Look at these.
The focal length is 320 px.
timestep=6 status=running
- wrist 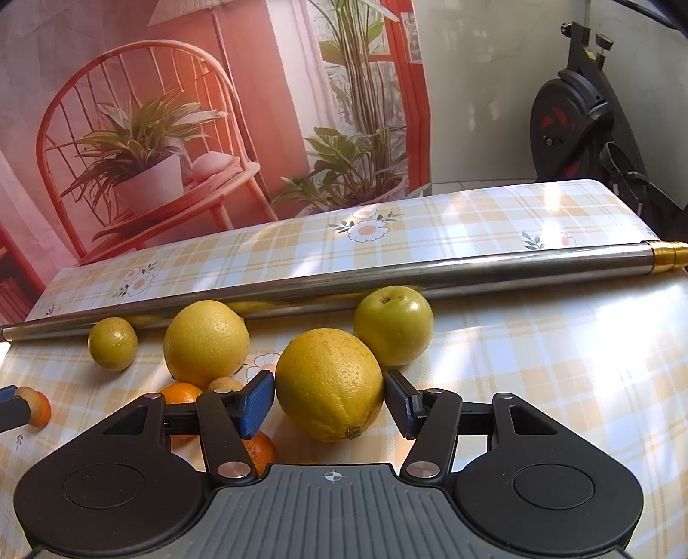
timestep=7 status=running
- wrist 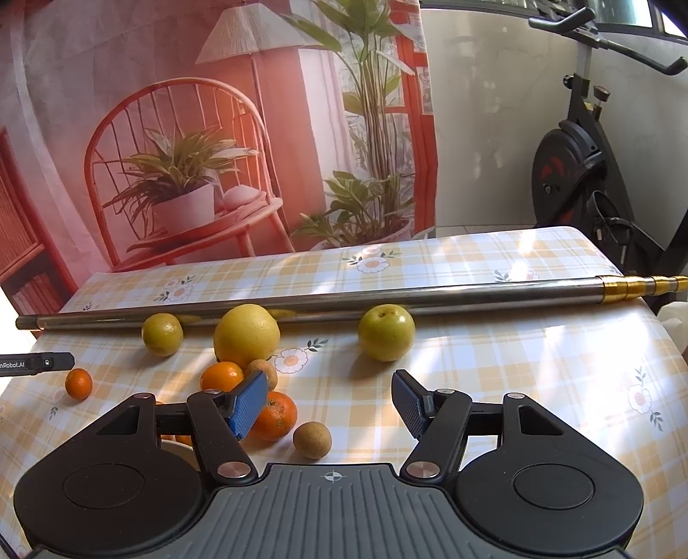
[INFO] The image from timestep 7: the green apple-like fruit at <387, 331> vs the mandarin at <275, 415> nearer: the mandarin
